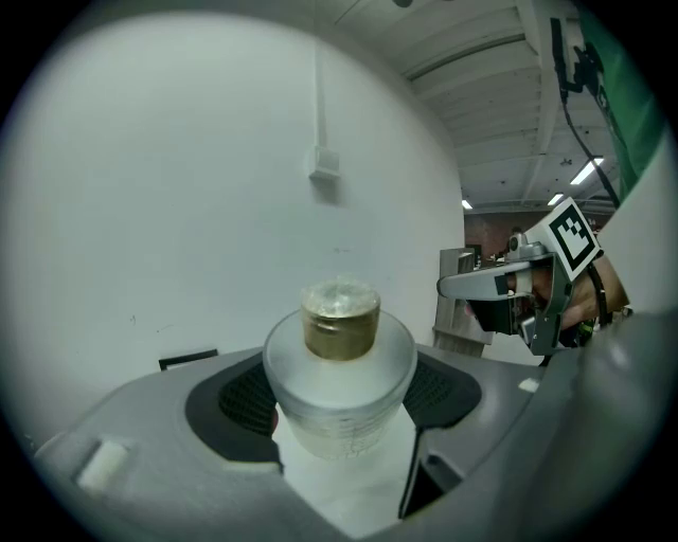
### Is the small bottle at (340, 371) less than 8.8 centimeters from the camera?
Yes

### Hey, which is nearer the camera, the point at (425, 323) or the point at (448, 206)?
The point at (425, 323)

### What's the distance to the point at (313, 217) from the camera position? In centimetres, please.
45.2 centimeters

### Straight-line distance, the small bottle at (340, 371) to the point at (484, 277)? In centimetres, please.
16.5 centimeters

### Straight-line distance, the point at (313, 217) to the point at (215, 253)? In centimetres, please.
27.4 centimeters

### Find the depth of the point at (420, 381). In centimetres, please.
7.3 centimeters

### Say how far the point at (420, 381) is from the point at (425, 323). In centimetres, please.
115.5 centimeters

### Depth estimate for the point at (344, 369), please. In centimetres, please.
6.5 centimeters

